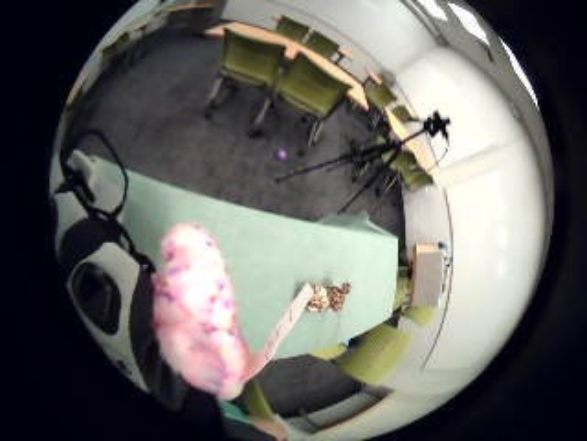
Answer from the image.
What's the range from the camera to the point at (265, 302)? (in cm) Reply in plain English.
Looks like 31.9 centimetres.
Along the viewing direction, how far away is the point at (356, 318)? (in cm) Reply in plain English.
Maybe 46.4 centimetres.
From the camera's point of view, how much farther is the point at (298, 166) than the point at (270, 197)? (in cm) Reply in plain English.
18.9 centimetres, approximately.
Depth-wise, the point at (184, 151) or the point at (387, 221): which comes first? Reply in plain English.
Looks like the point at (184, 151).
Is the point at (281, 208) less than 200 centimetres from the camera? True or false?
True.
